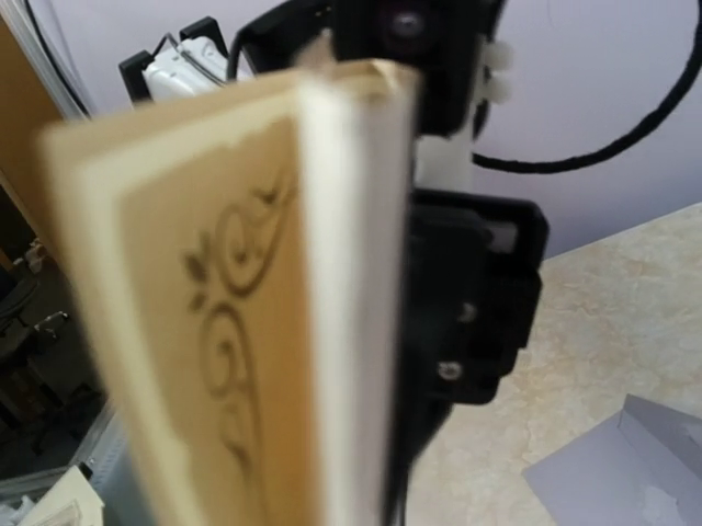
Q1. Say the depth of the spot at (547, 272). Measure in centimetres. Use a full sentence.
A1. The camera sees the spot at (547, 272) at a depth of 70.0 centimetres.

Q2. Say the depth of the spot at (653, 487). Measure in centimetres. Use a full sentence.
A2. The camera sees the spot at (653, 487) at a depth of 38.9 centimetres.

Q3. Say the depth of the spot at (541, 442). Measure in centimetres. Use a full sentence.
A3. The camera sees the spot at (541, 442) at a depth of 48.3 centimetres.

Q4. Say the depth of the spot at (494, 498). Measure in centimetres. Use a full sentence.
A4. The camera sees the spot at (494, 498) at a depth of 45.7 centimetres.

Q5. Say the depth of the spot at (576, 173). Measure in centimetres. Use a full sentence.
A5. The camera sees the spot at (576, 173) at a depth of 71.4 centimetres.

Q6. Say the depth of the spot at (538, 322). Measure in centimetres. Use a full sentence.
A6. The camera sees the spot at (538, 322) at a depth of 62.7 centimetres.

